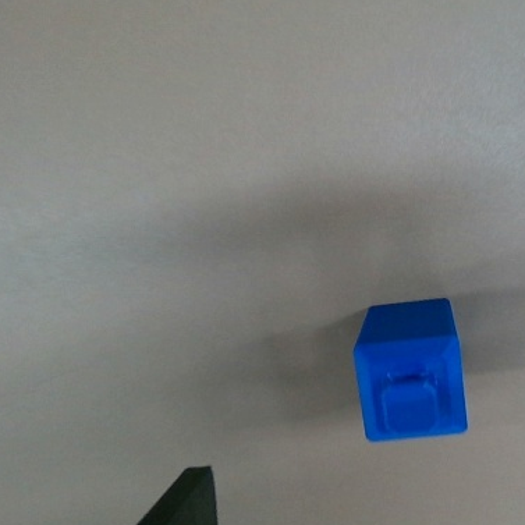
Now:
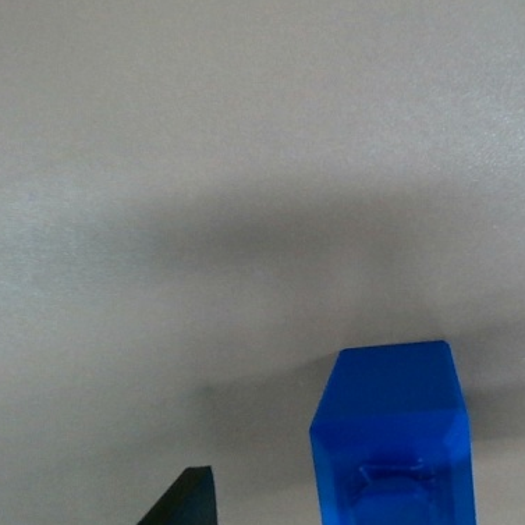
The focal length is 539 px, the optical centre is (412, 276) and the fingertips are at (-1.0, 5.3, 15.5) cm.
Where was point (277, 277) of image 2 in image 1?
[322, 253]
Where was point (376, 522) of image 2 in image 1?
[398, 405]
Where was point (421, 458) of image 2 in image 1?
[427, 368]
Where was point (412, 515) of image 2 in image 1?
[422, 400]
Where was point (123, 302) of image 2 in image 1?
[209, 274]
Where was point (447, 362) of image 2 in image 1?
[447, 311]
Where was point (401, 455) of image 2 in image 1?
[414, 367]
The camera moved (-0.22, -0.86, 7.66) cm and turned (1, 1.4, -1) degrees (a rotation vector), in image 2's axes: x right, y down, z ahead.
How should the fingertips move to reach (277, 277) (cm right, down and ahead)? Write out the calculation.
Match in image 1: (322, 253)
Lens distortion: small
Corrected for the turn = (322, 253) rotated by (-1, -1.4, 1) degrees = (309, 261)
Shift in x = 309 − 277 = 32 px
Pixels from centre = 309 − 412 = -103 px
Depth = (focal length × move right − pixels from centre × move ahead) / shift = (539 × (-0.22) − (-103) × 7.66) / 32 = (-118.58 − (-788.98)) / 32 = 670.4 / 32 = 20.9 cm
Right of the camera = (x − centre x) × depth / focal length = (277 − 412) × 20.9 / 539 = -5.2 cm
Down from the camera = (y − centre y) × depth / focal length = (277 − 276) × 20.9 / 539 = 0.0 cm
From the fingertips = (right, down, depth) − fingertips = (-5.2, 0.0, 20.9) − (-1.0, 5.3, 15.5) = (-4.2, -5.3, 5.4) cm
Would closing now pinch that exact spot? no
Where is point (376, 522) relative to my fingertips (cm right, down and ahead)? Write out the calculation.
Match in image 1: (398, 405)
Lens distortion: small
Corrected for the turn = (398, 405) rotated by (-1, -1.4, 1) degrees = (382, 415)
Shift in y = 415 − 522 = -107 px
Pixels from centre = 415 − 276 = 139 px
Depth = (focal length × move down − pixels from centre × move ahead) / shift = (539 × (-0.86) − 139 × 7.66) / (-107) = (-463.54 − 1064.74) / (-107) = -1528.28 / (-107) = 14.3 cm
Right of the camera = (x − centre x) × depth / focal length = (376 − 412) × 14.3 / 539 = -1.0 cm
Down from the camera = (y − centre y) × depth / focal length = (522 − 276) × 14.3 / 539 = 6.5 cm
From the fingertips = (right, down, depth) − fingertips = (-1.0, 6.5, 14.3) − (-1.0, 5.3, 15.5) = (0.0, 1.2, -1.2) cm
Would closing now pinch that exact spot? maybe
